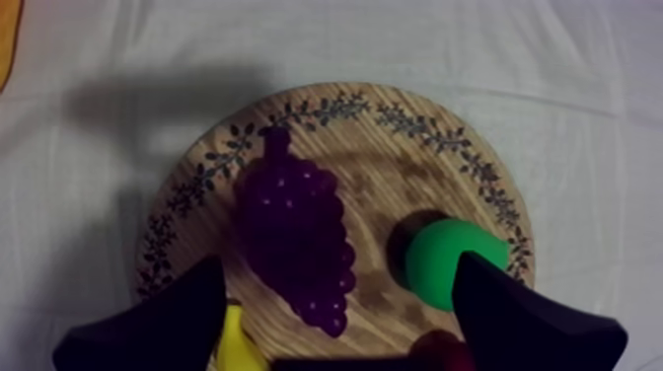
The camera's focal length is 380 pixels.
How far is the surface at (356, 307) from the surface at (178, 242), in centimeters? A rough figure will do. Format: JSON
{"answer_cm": 14}
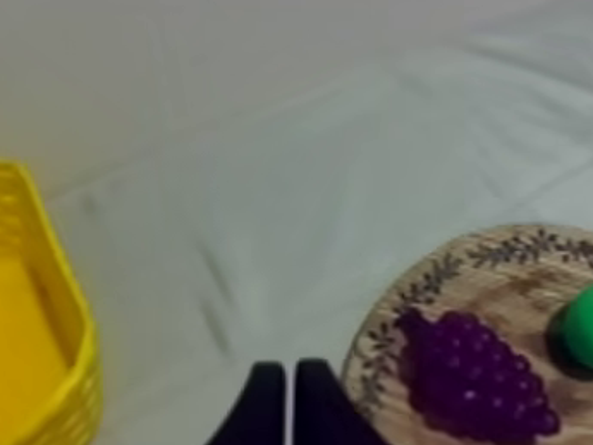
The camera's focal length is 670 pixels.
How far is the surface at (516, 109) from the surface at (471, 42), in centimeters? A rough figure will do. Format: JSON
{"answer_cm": 10}
